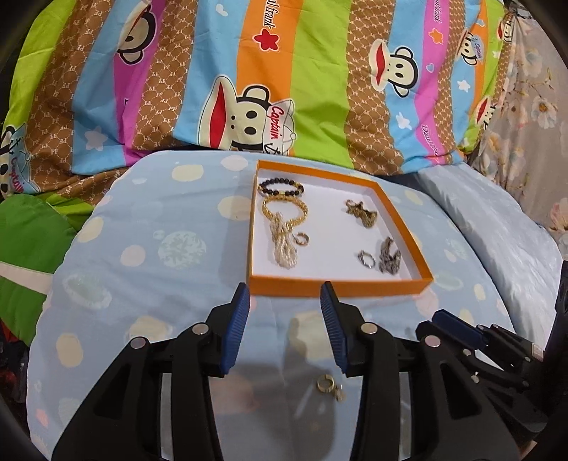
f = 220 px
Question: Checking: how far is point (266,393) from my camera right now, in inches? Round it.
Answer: 5 in

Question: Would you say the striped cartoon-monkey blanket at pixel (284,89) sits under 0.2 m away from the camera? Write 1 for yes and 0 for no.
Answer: 0

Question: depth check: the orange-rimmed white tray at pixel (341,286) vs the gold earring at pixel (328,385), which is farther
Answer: The orange-rimmed white tray

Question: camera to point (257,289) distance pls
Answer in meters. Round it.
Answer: 0.18 m

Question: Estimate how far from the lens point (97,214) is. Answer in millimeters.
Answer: 209 mm

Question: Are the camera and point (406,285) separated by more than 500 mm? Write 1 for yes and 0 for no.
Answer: 0

